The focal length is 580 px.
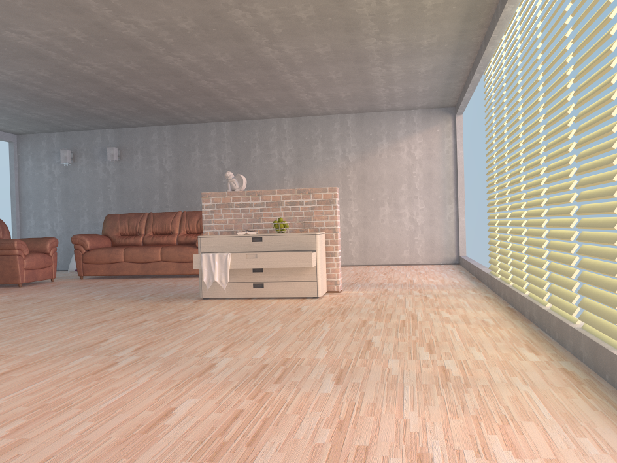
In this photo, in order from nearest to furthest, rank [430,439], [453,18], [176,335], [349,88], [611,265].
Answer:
[430,439] < [611,265] < [176,335] < [453,18] < [349,88]

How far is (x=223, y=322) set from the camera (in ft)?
13.7

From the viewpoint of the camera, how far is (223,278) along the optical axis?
208 inches

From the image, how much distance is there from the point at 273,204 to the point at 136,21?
2100 millimetres

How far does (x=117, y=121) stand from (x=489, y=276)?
21.4 feet

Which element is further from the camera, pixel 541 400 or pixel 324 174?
pixel 324 174

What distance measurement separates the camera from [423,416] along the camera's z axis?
203 cm

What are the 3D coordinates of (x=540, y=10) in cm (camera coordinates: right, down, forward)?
(138, -132, 346)

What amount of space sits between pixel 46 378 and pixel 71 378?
13 cm

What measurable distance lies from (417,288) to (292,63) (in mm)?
2792

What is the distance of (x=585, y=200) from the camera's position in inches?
107

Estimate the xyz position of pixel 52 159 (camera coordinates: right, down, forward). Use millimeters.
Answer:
(-4559, -1275, 10292)

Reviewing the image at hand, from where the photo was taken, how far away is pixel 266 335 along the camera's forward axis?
362 cm

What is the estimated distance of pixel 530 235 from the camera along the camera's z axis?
3913 mm

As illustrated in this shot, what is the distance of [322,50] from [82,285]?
4.24 meters

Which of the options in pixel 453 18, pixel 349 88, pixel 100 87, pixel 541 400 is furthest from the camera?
pixel 349 88

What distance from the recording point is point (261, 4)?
4.68 m

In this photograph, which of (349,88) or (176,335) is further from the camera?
(349,88)

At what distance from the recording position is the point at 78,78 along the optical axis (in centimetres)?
671

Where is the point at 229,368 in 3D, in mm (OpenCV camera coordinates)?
(-381, 662, 2800)

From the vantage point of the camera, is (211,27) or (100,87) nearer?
(211,27)

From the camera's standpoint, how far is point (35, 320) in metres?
4.55

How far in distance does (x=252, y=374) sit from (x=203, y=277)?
8.92ft
